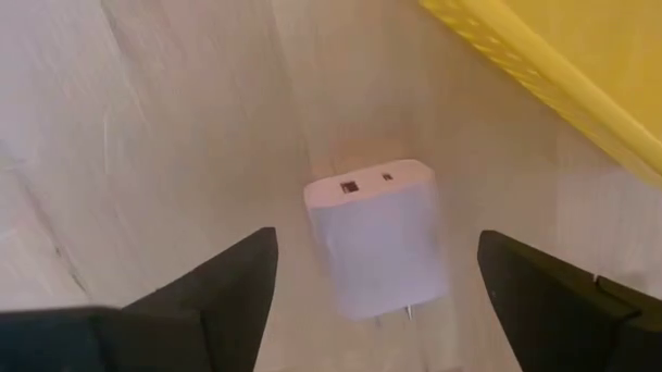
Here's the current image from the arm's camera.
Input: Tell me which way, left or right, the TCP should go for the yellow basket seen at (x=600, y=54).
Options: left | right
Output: right
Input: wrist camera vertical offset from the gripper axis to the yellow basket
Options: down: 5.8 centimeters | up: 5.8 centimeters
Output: up: 5.8 centimeters
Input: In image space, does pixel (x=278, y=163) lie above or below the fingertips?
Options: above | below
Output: above
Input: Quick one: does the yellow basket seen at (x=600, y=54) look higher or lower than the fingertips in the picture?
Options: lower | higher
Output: higher
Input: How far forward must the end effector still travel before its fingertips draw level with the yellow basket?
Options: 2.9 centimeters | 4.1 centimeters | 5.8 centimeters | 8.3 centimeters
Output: 4.1 centimeters
